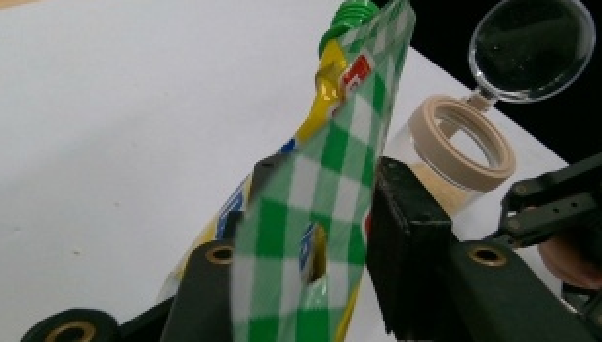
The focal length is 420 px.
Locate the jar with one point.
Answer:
[462, 145]

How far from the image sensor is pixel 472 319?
64mm

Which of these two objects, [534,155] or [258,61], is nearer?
[258,61]

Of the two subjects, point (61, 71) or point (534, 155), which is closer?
point (61, 71)

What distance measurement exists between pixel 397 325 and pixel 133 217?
8.29 inches

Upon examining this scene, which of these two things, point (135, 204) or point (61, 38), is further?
point (61, 38)

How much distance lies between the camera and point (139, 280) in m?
0.233

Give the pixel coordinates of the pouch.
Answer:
(341, 145)

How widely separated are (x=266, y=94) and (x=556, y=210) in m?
0.247

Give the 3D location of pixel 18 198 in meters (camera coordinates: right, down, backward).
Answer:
(-0.160, 0.015, -0.231)

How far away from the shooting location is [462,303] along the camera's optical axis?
68 millimetres

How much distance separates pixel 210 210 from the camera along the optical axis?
0.284 metres

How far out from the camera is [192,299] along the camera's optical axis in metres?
0.065

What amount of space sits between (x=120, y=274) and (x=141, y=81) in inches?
6.52

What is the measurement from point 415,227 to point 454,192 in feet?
0.771

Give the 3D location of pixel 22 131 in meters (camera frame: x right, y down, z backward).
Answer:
(-0.175, -0.025, -0.258)

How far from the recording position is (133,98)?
316 mm

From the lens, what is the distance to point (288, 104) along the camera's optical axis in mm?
393

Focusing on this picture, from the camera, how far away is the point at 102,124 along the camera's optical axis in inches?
11.37
